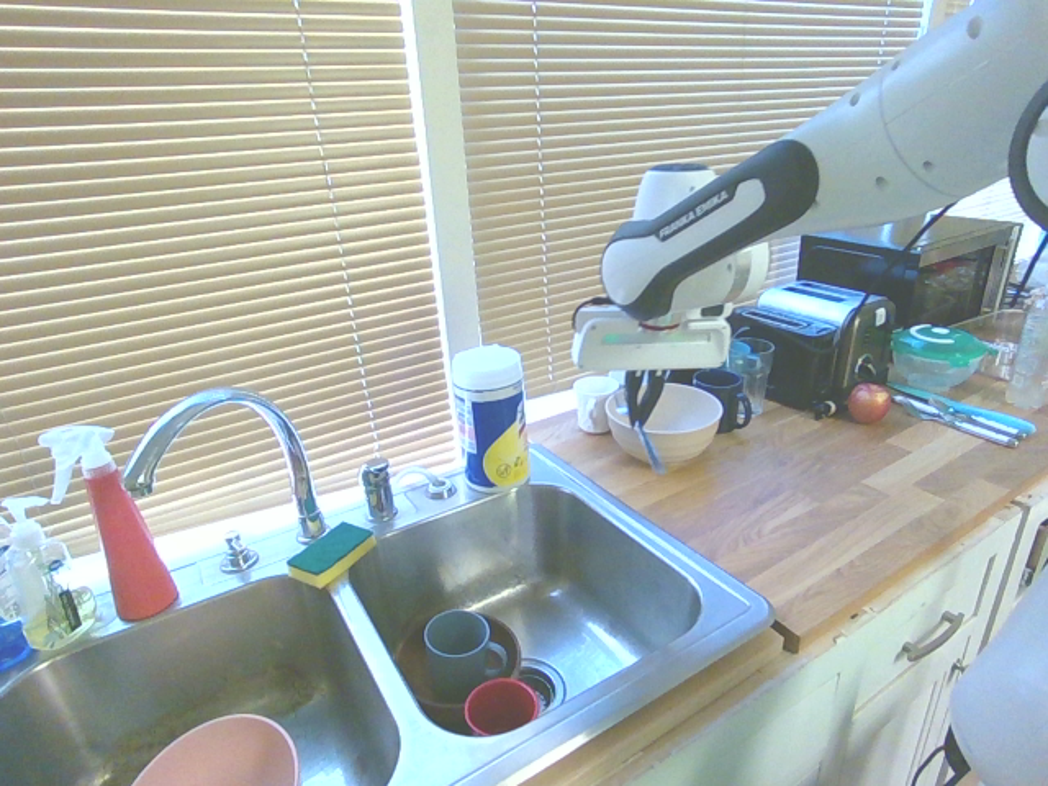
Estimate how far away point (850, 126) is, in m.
0.45
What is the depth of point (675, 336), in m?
0.81
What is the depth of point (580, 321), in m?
0.80
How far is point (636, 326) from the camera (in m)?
0.80
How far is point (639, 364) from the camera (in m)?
0.83
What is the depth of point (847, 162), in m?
0.46
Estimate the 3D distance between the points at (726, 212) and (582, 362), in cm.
32.7
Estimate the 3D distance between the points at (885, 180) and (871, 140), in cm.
2.9
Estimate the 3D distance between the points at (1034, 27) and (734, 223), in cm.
20.7
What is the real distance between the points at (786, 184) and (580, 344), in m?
0.36
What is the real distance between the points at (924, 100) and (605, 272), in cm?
30.3
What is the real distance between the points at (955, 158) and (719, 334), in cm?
40.9
